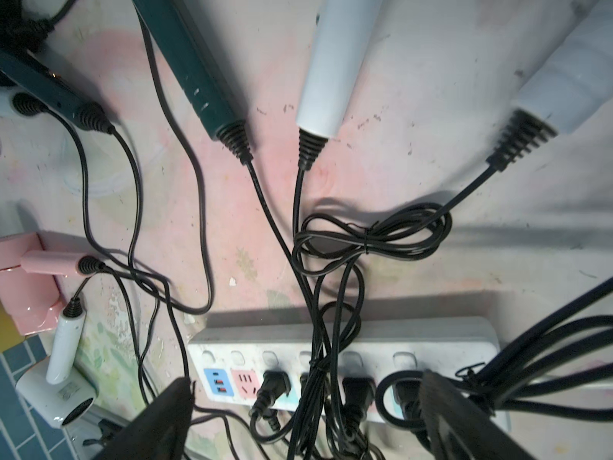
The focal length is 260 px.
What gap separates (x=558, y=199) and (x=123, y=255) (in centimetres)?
44.9

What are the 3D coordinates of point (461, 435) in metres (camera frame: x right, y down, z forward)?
(0.042, 0.053, 0.071)

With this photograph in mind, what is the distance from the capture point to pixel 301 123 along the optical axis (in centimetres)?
17.8

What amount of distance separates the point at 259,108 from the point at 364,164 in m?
0.100

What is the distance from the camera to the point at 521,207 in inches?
6.75

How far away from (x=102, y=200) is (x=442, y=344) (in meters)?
0.412

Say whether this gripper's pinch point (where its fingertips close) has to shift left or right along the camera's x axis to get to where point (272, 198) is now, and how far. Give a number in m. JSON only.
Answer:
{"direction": "left", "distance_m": 0.030}

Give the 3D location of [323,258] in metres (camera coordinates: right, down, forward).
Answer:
(0.015, 0.023, 0.223)

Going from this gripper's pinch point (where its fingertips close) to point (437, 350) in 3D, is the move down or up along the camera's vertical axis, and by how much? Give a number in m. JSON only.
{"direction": "down", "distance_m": 0.027}

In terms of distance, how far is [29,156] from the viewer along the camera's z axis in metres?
0.373

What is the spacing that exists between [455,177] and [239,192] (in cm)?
18.1

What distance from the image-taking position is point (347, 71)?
6.65 inches

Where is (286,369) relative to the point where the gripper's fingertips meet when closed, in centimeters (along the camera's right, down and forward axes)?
(-1.7, 7.2, 15.1)

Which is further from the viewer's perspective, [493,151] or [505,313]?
[505,313]

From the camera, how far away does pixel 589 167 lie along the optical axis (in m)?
0.155

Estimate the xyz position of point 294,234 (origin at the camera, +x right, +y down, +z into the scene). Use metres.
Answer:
(-0.010, 0.004, 0.222)

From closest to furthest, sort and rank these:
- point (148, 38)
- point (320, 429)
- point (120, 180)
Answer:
point (320, 429)
point (148, 38)
point (120, 180)

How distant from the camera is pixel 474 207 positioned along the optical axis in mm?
181

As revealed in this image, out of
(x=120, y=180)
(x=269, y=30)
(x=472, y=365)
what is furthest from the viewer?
(x=120, y=180)

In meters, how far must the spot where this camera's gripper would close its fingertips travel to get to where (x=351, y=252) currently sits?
0.120

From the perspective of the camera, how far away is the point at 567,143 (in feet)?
0.513

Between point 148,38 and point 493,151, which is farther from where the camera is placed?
point 148,38

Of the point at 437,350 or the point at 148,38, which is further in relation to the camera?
the point at 148,38

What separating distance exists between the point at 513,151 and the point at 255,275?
225 mm

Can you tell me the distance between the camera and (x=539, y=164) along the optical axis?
0.163 m

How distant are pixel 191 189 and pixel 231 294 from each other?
0.115 meters

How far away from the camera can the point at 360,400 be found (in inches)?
7.89
